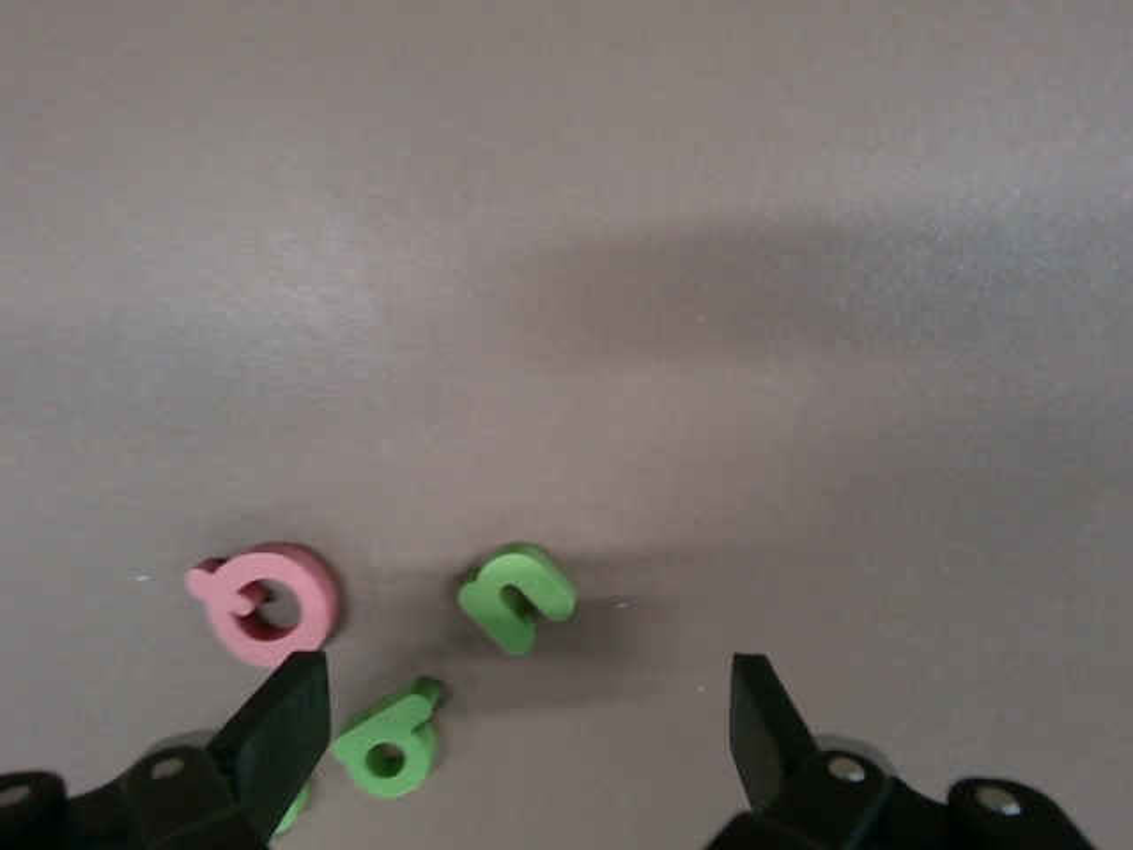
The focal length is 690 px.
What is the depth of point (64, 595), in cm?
18.9
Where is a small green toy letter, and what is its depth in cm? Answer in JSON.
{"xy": [517, 583], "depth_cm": 17.6}
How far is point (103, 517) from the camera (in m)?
0.185
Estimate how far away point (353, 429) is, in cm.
17.8
